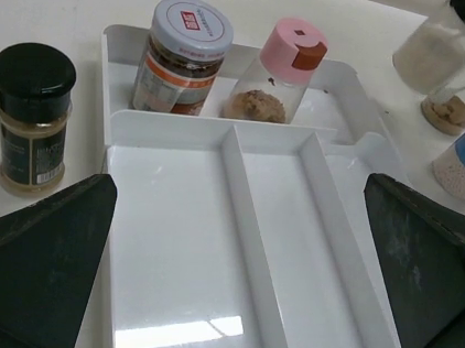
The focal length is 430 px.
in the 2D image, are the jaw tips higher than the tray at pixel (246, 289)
Yes.
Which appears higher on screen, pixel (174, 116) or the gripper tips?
In the 2D image, pixel (174, 116) appears higher than the gripper tips.
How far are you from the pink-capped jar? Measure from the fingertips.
Around 22.0cm to the pink-capped jar.
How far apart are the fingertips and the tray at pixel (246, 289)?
My estimate: 17.9cm.
